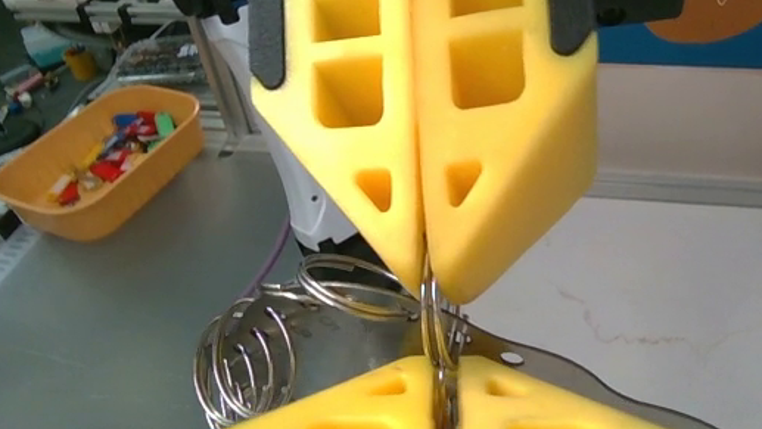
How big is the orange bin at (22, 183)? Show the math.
Real size ≈ 24.8 cm
Edge pixels: (27, 223), (188, 96)
Apparent size = √((188 - 27)² + (223 - 96)²) = 205 px
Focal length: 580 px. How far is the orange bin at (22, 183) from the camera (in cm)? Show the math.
Distance = focal length · real size / apparent size = 580 · 24.8 / 205 = 70.2 cm
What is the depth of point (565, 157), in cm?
8.0
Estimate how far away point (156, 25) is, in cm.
114.6
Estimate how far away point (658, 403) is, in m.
0.514
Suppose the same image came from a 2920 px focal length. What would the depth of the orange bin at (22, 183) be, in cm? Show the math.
Distance = focal length · real size / apparent size = 2920 · 24.8 / 205 = 353.2 cm
